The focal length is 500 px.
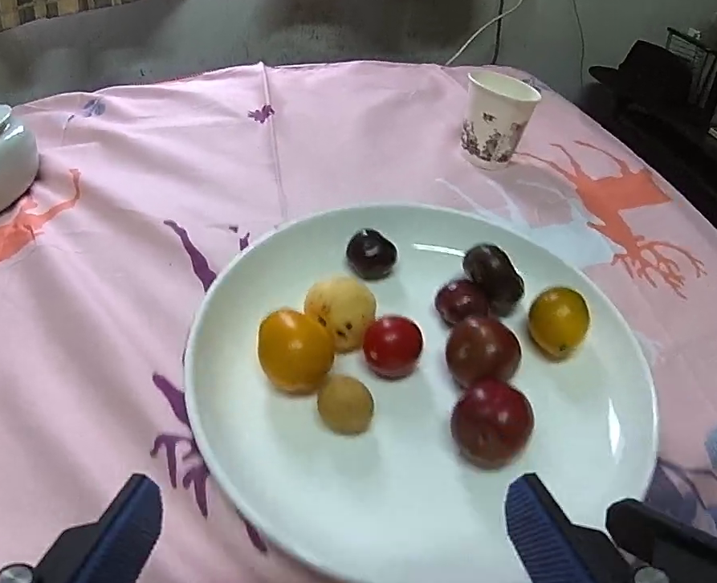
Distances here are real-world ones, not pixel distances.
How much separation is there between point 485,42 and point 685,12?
0.690m

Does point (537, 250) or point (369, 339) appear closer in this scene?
point (369, 339)

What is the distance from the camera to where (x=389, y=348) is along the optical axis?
9.92 inches

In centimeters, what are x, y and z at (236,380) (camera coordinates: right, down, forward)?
(-6.2, 4.5, 24.4)

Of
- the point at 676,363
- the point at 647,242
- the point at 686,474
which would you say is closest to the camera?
the point at 686,474

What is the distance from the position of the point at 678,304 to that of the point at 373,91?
0.416m

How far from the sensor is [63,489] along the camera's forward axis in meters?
0.200

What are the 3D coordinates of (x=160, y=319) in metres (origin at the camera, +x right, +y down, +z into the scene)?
(-0.122, 0.015, 0.288)

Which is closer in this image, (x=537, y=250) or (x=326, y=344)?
(x=326, y=344)

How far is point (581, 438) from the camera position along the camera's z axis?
0.806 ft

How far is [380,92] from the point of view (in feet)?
1.864

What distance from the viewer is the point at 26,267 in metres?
0.312

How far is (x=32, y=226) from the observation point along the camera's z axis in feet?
1.130

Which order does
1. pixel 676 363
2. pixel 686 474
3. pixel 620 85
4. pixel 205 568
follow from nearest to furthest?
pixel 205 568, pixel 686 474, pixel 676 363, pixel 620 85

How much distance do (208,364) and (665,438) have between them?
10.63 inches

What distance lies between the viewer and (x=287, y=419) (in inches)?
9.44

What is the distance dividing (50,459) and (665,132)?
1308 mm

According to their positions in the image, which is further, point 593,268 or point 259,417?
point 593,268

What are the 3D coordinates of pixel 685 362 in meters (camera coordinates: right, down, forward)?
(0.234, 0.044, 0.294)

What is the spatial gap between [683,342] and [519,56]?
107.4 cm

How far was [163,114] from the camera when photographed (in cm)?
50.0

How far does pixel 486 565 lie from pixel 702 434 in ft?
0.596

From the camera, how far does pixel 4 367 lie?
0.248m
